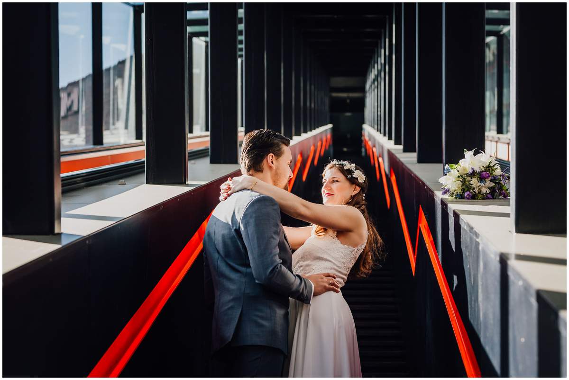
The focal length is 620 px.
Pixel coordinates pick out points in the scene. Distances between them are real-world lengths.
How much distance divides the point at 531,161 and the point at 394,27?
12149 millimetres

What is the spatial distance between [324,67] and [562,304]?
134 feet

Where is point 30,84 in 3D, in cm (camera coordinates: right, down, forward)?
(-98, -41, 240)

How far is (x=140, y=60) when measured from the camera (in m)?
15.6

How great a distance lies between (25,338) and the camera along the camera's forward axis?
1.83 meters

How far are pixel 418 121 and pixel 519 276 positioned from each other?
6354 mm

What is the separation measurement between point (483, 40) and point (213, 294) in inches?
162

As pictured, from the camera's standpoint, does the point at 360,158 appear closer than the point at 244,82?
No

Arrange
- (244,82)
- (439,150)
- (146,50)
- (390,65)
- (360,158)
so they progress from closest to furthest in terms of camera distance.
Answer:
(146,50) → (439,150) → (244,82) → (390,65) → (360,158)

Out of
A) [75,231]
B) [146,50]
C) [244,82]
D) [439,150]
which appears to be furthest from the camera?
[244,82]

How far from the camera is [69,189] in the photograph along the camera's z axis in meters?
4.84

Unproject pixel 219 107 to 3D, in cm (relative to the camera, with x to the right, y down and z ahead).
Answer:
(-83, -106, 798)

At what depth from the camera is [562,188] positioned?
2.64 meters

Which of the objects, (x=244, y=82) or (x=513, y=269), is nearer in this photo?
(x=513, y=269)

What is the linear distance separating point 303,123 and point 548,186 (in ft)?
70.3

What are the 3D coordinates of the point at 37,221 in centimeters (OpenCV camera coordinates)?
(-96, 12, 243)

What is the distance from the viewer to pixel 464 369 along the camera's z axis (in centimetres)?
272

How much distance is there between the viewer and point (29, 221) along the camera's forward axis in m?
2.44

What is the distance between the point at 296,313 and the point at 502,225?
3.37 feet

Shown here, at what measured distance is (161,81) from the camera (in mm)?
4867

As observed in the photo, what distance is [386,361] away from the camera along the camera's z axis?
6781 millimetres

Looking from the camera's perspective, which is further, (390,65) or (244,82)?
(390,65)

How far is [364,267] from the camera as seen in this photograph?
3.33 m
